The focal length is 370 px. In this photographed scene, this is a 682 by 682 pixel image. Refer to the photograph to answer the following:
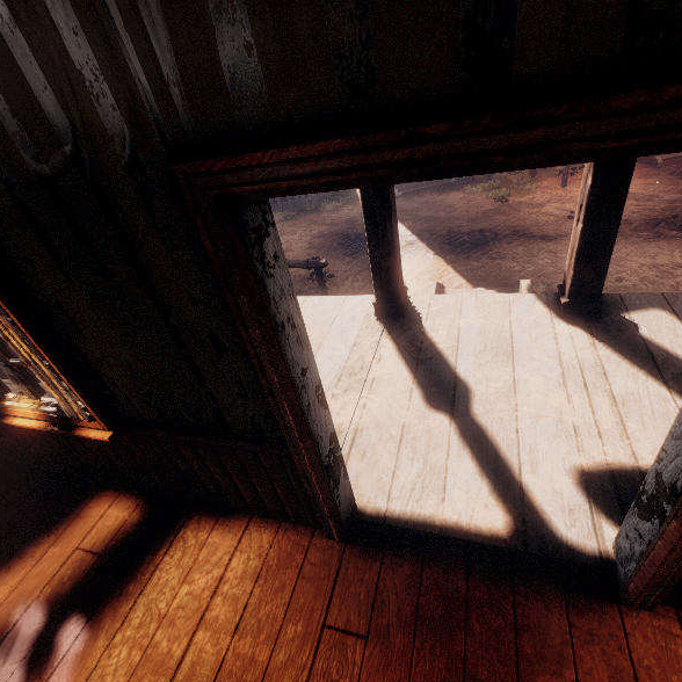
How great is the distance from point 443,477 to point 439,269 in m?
5.35

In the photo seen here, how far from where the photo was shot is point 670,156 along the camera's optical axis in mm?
9595

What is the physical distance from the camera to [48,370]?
2237 mm

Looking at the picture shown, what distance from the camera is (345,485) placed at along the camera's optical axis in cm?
243

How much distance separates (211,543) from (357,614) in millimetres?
1121

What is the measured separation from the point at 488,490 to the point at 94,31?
291 cm

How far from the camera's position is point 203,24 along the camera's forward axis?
3.14 feet

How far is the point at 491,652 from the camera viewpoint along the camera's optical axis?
1854 millimetres

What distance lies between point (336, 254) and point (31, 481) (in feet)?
22.8

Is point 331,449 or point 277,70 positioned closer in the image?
point 277,70

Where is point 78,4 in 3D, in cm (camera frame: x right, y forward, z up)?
(-71, 101, 91)

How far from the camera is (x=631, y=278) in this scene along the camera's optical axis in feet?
19.2

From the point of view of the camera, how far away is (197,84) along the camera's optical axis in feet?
3.44

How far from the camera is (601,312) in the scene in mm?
3816

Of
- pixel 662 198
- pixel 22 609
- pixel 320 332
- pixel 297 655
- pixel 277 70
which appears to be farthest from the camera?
pixel 662 198

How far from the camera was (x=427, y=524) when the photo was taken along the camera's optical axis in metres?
2.39

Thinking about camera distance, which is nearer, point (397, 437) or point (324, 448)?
point (324, 448)

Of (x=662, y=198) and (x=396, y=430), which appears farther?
(x=662, y=198)

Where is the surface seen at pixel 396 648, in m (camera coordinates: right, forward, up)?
(0.29, 1.93, -1.62)

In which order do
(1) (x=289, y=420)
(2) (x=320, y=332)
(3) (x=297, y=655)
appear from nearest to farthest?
(1) (x=289, y=420) < (3) (x=297, y=655) < (2) (x=320, y=332)

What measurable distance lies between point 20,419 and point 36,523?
0.94 metres

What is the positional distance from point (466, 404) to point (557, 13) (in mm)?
2736

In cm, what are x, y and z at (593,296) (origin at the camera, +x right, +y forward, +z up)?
(248, 366, 44)
